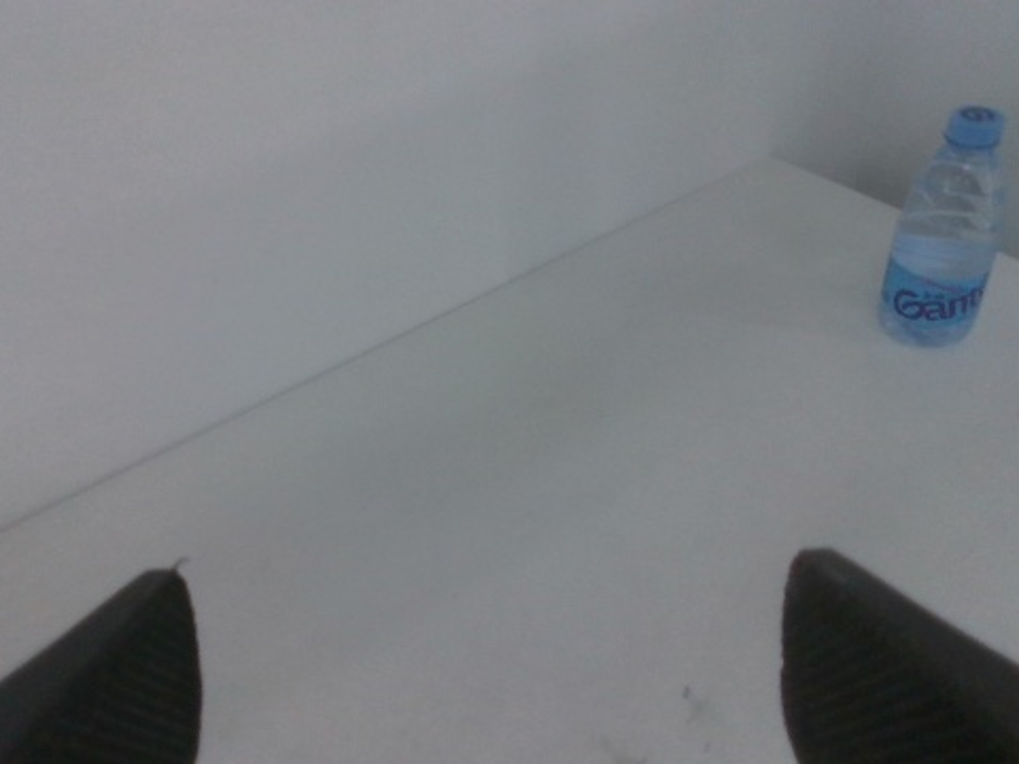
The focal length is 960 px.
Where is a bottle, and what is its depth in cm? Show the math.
Location: (950, 232)
Endpoints: (913, 343), (990, 109)
Size in the image = sqrt((990 - 913)**2 + (343 - 109)**2) = 246 px
Physical size ~ 16.3 cm
Depth = focal length * physical size / size in the image = 960 * 16.3 / 246 = 63.6 cm
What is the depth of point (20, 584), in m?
0.59
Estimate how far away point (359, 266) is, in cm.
68.7
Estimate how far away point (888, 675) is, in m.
0.09
